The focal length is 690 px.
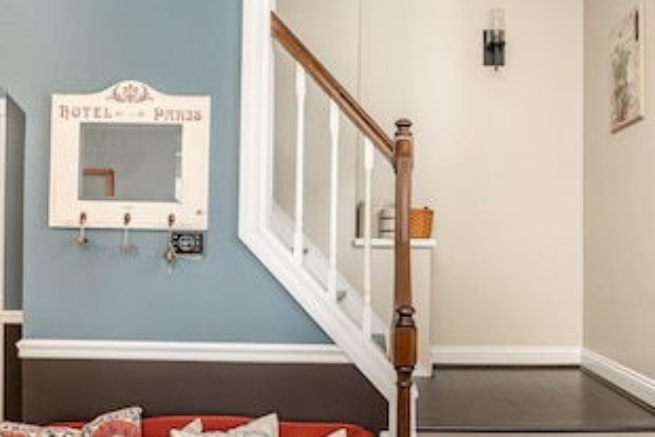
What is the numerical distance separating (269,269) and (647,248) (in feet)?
4.81

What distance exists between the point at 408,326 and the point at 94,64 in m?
1.48

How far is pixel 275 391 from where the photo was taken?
2.42m

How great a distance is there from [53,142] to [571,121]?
2.48 m

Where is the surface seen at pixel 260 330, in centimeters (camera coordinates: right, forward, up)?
(-22, 245, -39)

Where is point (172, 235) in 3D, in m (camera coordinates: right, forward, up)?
(-0.53, 2.49, -0.06)

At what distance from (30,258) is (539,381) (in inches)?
85.3

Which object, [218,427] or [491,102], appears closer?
[218,427]

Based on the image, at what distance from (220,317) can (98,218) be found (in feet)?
1.80

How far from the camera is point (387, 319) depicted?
318 centimetres

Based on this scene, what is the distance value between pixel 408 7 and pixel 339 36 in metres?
0.47

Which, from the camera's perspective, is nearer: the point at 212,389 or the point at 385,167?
the point at 212,389

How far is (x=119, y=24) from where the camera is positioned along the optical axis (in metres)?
2.57

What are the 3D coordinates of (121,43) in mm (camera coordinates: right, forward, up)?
(-715, 2568, 617)

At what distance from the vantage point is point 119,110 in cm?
253

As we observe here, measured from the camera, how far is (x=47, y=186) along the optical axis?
2.57 meters

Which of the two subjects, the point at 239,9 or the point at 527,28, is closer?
the point at 239,9

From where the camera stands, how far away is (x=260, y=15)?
8.19 ft

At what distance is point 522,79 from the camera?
3.61 m

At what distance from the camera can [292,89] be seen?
339 cm

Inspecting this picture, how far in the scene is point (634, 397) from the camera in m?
2.65
